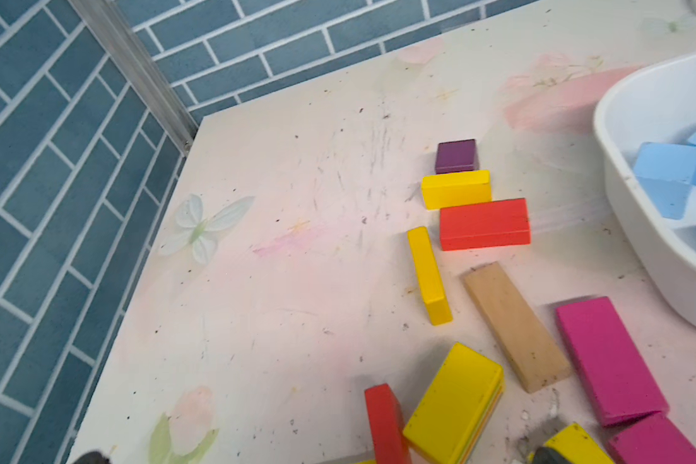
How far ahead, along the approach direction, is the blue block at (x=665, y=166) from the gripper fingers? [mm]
Still 179 mm.
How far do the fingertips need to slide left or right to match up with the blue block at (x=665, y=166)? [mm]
Looks like 212 mm right.
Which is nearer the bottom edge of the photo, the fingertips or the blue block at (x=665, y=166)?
The fingertips are nearer the bottom of the photo than the blue block at (x=665, y=166).
